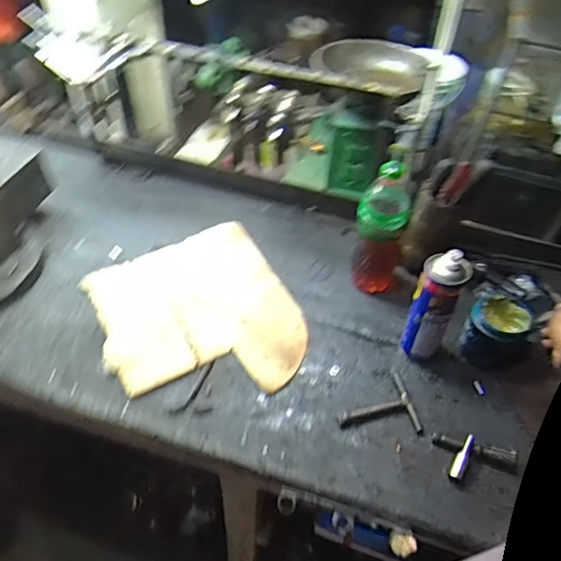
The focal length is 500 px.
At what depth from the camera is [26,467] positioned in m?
1.344

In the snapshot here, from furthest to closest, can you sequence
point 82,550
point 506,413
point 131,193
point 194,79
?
point 82,550 → point 194,79 → point 131,193 → point 506,413

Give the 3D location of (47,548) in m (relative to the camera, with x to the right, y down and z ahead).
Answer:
(-0.656, 0.755, 1.422)

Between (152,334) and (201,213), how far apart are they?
0.325 m

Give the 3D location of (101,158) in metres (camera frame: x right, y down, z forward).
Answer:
(-0.424, -0.288, 1.195)

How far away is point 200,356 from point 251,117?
0.419m

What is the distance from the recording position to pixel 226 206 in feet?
3.627

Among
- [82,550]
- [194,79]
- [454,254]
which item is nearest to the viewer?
[454,254]

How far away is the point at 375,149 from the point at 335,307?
408 millimetres

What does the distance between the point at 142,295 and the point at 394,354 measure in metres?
0.459

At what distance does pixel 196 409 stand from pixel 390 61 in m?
0.832

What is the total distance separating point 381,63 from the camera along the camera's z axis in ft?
3.605

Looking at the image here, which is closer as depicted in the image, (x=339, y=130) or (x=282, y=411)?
(x=282, y=411)

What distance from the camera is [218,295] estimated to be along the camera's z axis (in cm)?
92.5

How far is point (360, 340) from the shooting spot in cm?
89.4

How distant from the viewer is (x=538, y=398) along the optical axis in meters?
0.811

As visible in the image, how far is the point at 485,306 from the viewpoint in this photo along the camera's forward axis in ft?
2.727

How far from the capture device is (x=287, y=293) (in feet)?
3.161

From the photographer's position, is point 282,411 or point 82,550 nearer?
point 282,411

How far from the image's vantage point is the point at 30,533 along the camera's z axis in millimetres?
1410

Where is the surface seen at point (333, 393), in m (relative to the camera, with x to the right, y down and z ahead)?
(0.087, 0.185, 0.827)

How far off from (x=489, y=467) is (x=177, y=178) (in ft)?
2.779
